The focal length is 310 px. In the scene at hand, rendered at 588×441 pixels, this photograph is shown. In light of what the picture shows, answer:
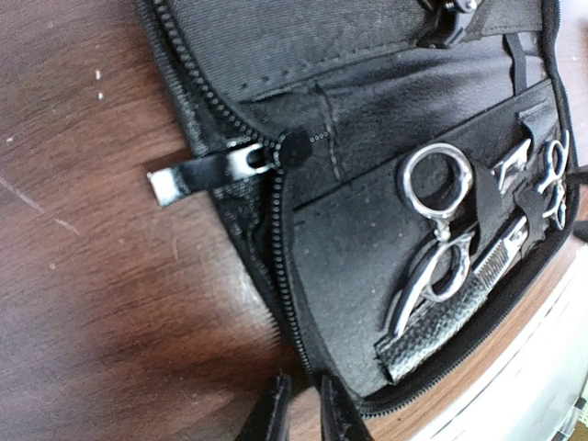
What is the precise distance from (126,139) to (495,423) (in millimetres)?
304

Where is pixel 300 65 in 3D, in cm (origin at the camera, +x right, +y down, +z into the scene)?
(0.0, -4.4, 7.5)

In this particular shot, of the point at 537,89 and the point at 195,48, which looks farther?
the point at 537,89

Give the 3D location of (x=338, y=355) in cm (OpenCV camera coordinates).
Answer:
(1.3, 4.3, 10.0)

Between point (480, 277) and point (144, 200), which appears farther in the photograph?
point (480, 277)

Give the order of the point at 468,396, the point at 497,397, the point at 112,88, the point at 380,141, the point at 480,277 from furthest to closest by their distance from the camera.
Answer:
the point at 497,397 > the point at 468,396 > the point at 480,277 > the point at 380,141 > the point at 112,88

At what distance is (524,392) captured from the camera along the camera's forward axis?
0.207 meters

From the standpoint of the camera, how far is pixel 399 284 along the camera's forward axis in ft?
0.339

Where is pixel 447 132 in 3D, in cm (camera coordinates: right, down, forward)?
(5.4, -3.6, 10.2)

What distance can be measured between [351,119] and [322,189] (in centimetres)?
2.2

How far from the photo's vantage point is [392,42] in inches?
3.34

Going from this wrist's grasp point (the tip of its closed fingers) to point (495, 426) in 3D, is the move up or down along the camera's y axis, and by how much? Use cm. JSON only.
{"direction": "down", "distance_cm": 11.5}

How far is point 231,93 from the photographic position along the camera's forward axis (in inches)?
2.72

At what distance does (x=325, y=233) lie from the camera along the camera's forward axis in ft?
0.289

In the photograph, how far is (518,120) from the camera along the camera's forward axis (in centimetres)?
12.3

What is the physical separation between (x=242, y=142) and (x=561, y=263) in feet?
0.869

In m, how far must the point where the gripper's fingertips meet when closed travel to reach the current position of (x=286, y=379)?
0.010

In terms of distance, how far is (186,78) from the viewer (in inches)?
2.54

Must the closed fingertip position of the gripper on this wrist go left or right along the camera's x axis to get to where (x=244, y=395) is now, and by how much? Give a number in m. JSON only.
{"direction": "left", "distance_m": 0.020}

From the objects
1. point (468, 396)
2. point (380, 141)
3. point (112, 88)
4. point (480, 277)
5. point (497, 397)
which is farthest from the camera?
point (497, 397)

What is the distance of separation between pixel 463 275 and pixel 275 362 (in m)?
0.078

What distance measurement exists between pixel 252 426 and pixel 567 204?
0.761 ft

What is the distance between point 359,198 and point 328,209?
11mm

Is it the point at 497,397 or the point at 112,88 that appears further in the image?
the point at 497,397

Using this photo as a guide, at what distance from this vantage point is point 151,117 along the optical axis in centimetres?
6.8

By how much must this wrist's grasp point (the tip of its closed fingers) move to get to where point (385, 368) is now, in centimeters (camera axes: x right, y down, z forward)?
(3.1, 0.1, 1.6)

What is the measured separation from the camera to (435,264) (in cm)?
10.2
